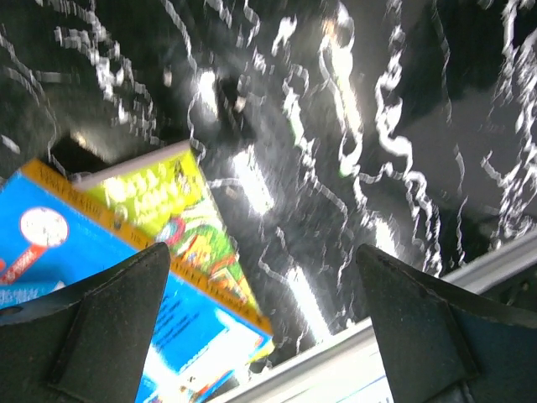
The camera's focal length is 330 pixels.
Looking at the image, how far left or right of the fingertips is the colourful cover at pixel <60, 235>? Give it in inches.
4.5 inches to the left
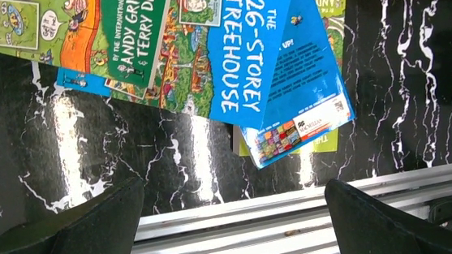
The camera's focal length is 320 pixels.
Looking at the image, how far left or right of the fingertips is the colourful cover at pixel <221, 40>? Give it in inches.
0.7 inches to the left
